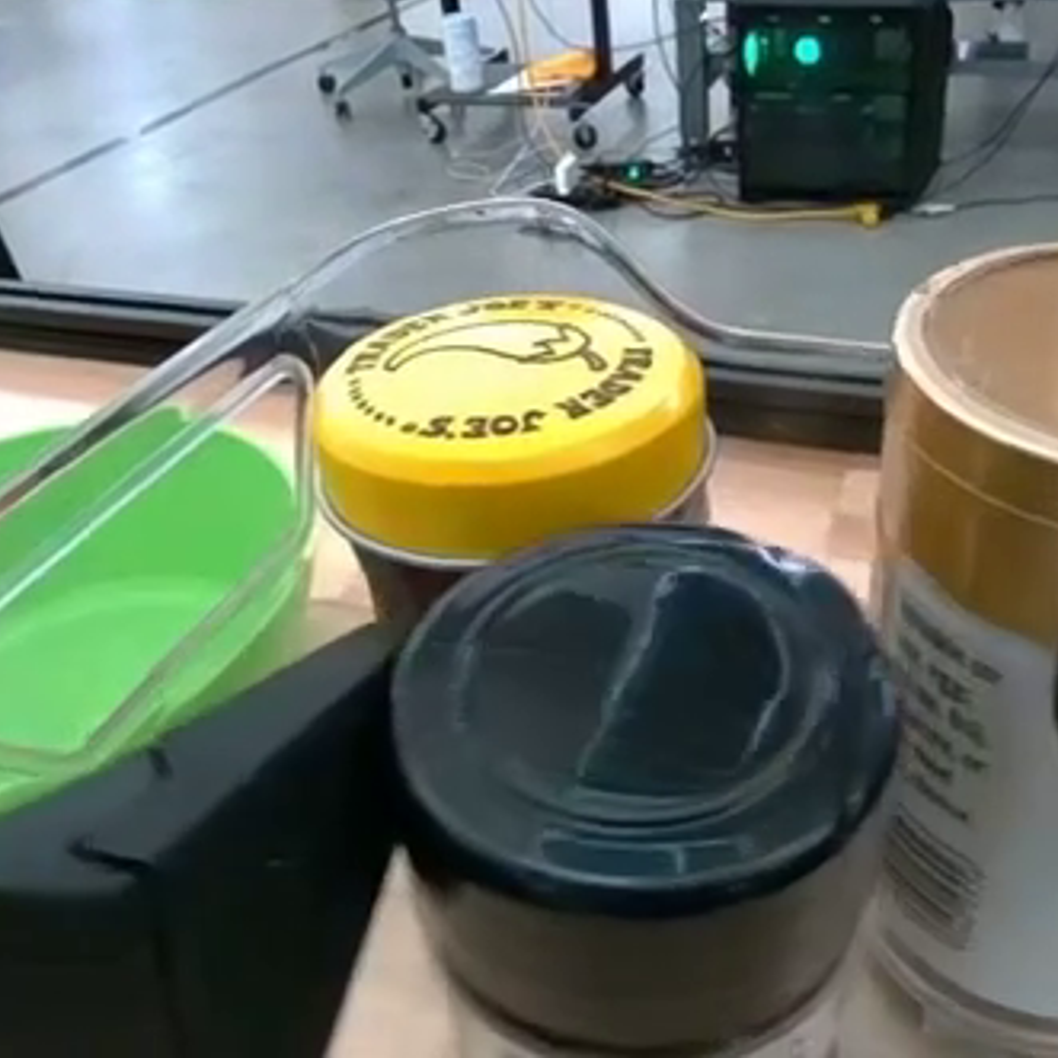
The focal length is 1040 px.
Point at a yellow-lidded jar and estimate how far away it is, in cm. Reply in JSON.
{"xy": [509, 433], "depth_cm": 11.5}
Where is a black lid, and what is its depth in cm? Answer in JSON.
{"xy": [637, 746], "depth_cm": 8.6}
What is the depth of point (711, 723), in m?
0.087
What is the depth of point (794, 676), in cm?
9.1
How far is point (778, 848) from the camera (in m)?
0.080
